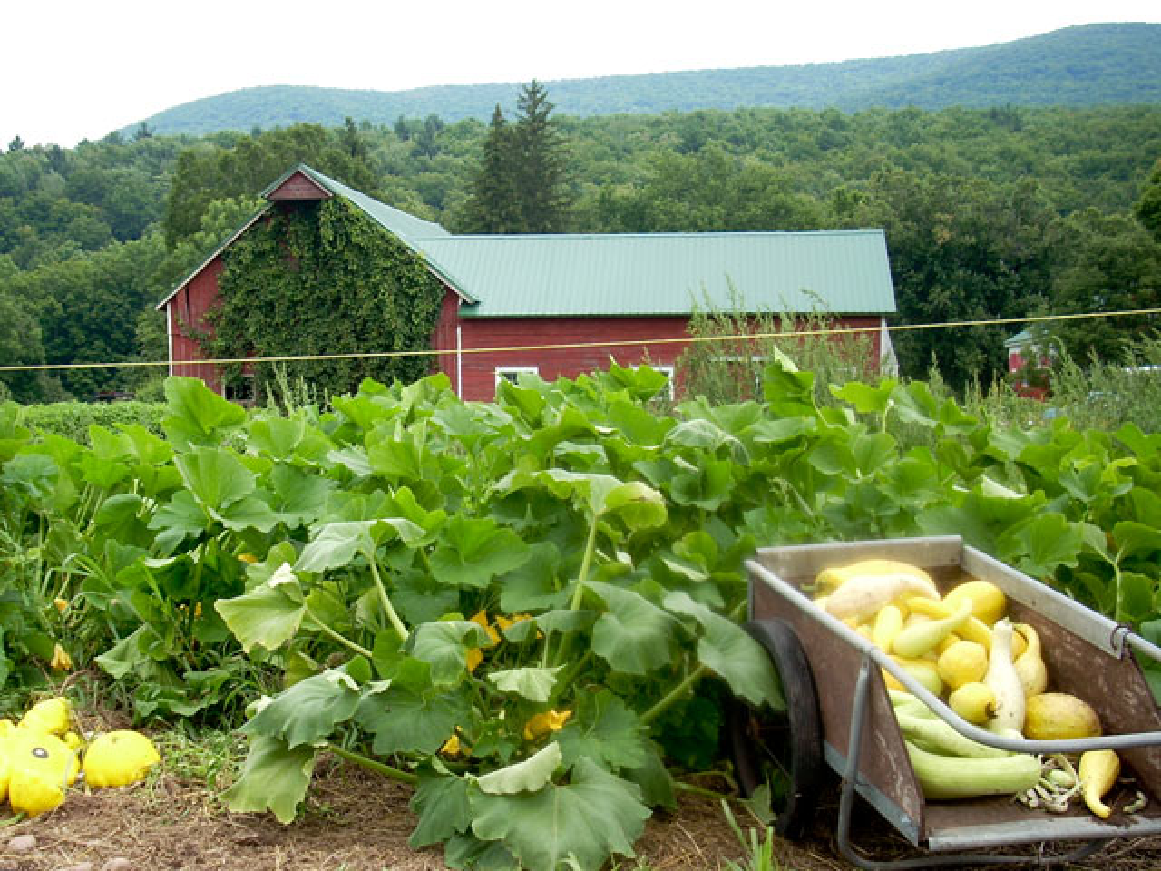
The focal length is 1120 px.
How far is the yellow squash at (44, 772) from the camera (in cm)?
238.4
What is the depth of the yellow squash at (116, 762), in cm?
249.0
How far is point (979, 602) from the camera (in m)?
2.359
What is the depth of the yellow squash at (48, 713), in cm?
261.7
